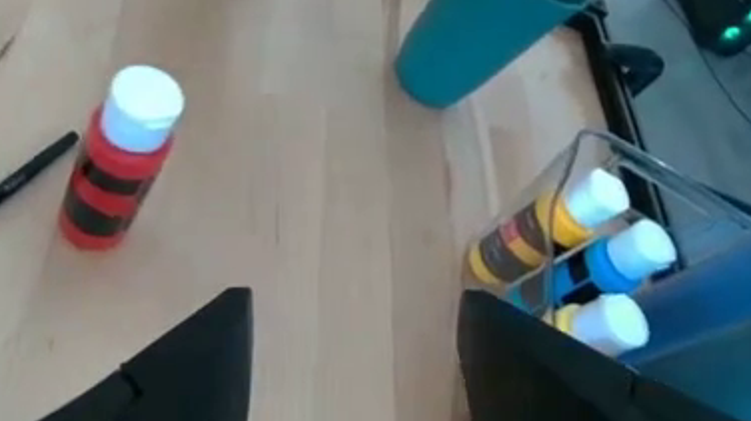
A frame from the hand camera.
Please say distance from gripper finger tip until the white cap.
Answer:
approx 157 millimetres
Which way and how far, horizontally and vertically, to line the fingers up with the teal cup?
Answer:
Shift 103 millimetres right and 26 millimetres up.
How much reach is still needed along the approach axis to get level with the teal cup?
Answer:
The teal cup is 331 millimetres ahead.
